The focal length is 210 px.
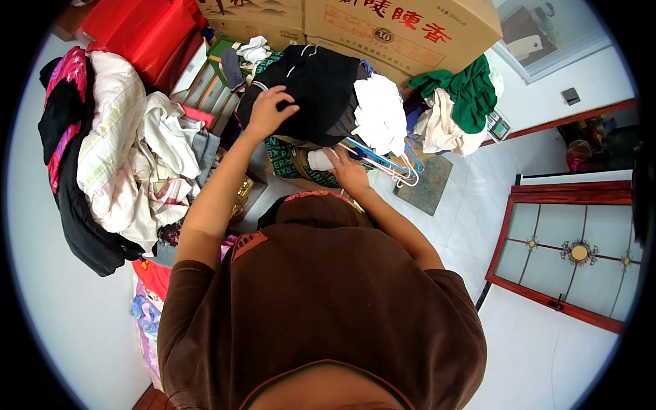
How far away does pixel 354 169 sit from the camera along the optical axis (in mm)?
553

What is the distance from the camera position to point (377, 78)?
520 millimetres

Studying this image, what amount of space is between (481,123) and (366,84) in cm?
38.5

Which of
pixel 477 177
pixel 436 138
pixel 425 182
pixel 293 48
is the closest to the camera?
pixel 293 48

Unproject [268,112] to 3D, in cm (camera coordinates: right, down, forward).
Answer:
(-12.5, -17.1, 40.4)

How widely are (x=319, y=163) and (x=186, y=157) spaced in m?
0.436

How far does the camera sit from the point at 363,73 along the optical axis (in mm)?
518

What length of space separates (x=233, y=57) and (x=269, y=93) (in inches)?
15.14

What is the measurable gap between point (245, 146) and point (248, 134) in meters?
0.030

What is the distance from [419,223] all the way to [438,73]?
120.8 cm

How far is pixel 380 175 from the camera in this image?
1.470 m

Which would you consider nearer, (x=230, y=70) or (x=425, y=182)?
(x=230, y=70)

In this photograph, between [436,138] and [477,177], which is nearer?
[436,138]

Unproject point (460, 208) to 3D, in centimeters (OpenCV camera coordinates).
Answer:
(110.4, 12.4, 151.3)

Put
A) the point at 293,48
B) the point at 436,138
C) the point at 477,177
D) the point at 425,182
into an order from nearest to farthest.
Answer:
the point at 293,48
the point at 436,138
the point at 425,182
the point at 477,177

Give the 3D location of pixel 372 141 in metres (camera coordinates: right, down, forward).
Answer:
(0.126, -0.149, 0.582)

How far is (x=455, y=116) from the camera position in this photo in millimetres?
494

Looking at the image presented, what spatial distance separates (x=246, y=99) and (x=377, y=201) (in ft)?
1.384

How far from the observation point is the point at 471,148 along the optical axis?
556mm

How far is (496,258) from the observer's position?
153.8 centimetres

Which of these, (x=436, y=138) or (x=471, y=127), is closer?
(x=471, y=127)

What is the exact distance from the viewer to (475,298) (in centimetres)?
169.6

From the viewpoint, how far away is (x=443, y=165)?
4.621ft
